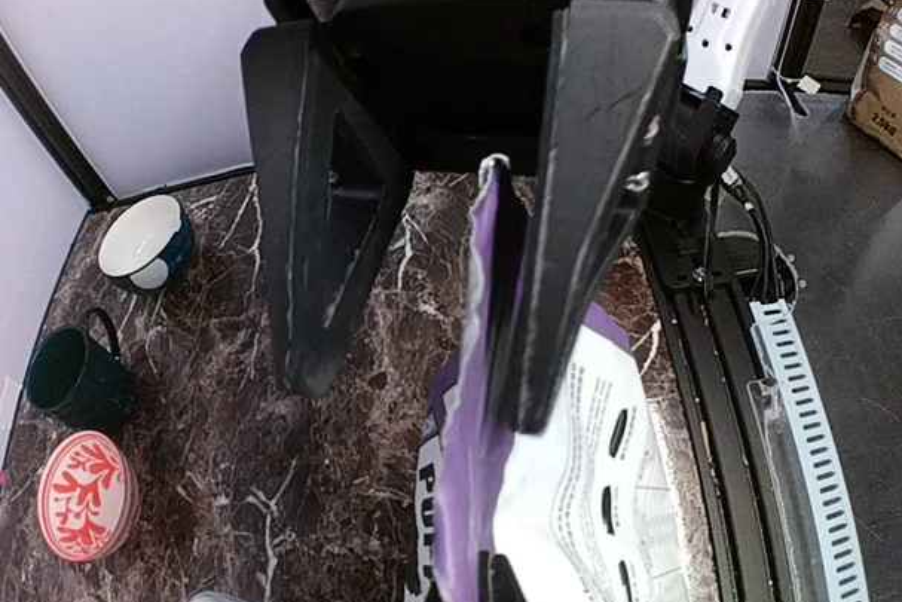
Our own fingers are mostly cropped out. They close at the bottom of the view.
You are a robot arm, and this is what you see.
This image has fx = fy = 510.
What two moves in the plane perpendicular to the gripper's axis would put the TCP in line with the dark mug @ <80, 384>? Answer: left by 331 mm / down by 116 mm
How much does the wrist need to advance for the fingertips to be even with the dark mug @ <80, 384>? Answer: 227 mm
